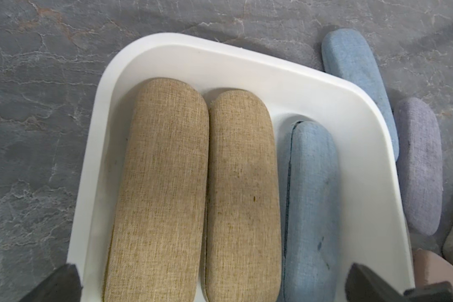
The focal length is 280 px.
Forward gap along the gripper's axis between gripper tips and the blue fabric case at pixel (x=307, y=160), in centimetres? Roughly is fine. About 14 cm.
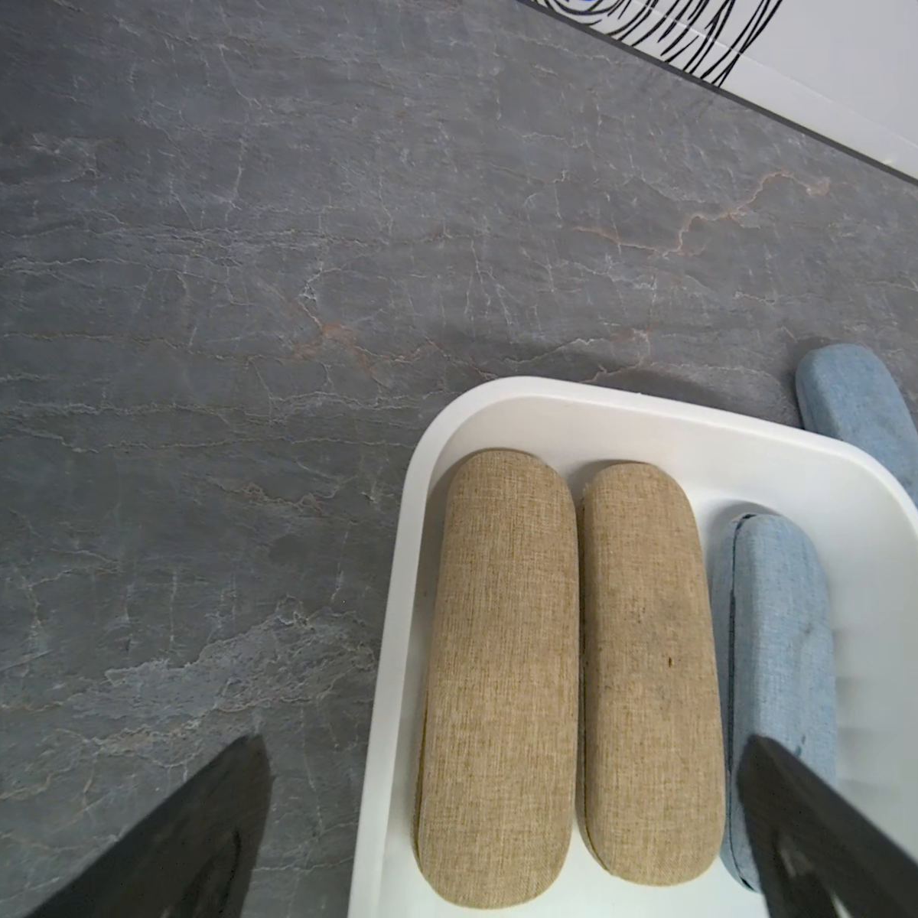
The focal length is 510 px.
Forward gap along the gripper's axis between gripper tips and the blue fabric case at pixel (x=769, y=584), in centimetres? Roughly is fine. About 13 cm.
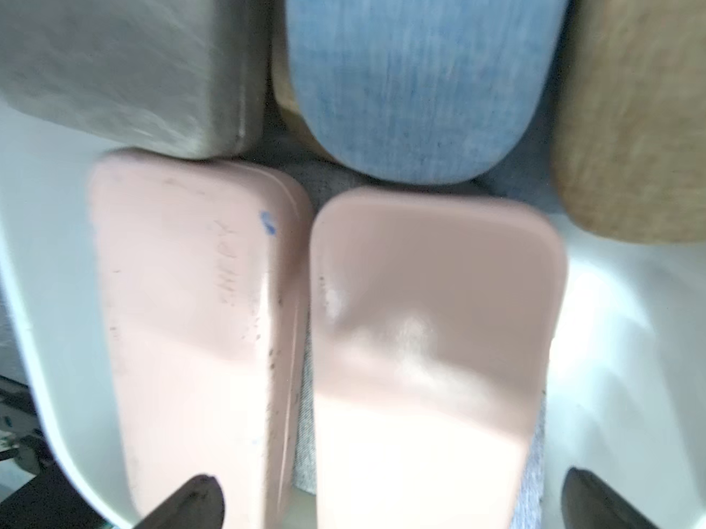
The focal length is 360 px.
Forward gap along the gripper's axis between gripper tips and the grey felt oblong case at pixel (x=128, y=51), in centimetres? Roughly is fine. About 4 cm.
